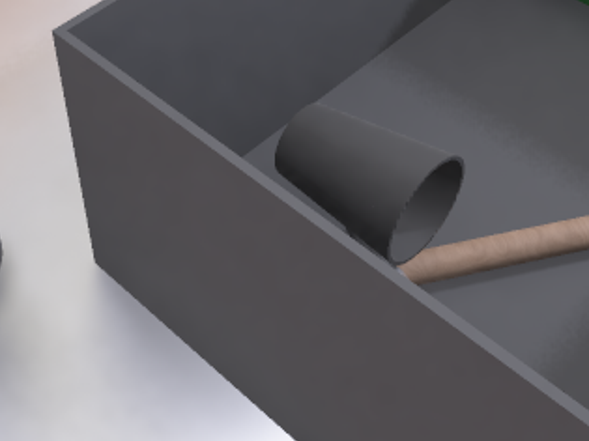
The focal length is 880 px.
Is pixel 79,249 less than 150cm away from where the picture was taken?
1. No 2. Yes
2. Yes
Is pixel 399,189 more remote from the camera than pixel 242,128?
1. No 2. Yes
1. No
Find the depth of the cup at 371,178.
1. 30.2cm 2. 116.4cm 3. 59.3cm
3. 59.3cm
Estimate how far pixel 313,421 lies from the cup at 371,178 in the physical scene.
1. 6.0cm 2. 10.0cm 3. 16.5cm 4. 27.2cm
3. 16.5cm
Tell me how far into the scene pixel 163,303 sits, measured from the camera.
1. 14.4cm 2. 60.1cm 3. 23.2cm 4. 37.3cm
2. 60.1cm
For the log: distance between pixel 399,189 and pixel 163,303?
1. 17.6cm 2. 32.1cm
1. 17.6cm
